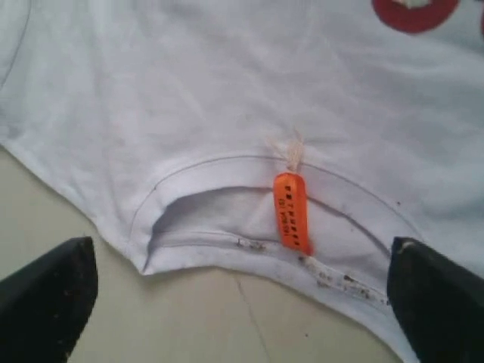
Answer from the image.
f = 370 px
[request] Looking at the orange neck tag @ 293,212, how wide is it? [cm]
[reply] Approximately 1.8 centimetres
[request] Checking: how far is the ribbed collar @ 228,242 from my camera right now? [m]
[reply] Approximately 0.238 metres
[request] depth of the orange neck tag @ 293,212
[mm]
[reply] Approximately 205 millimetres
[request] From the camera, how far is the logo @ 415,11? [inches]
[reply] Approximately 7.1 inches
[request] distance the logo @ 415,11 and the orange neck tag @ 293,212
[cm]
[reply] Approximately 11.7 centimetres
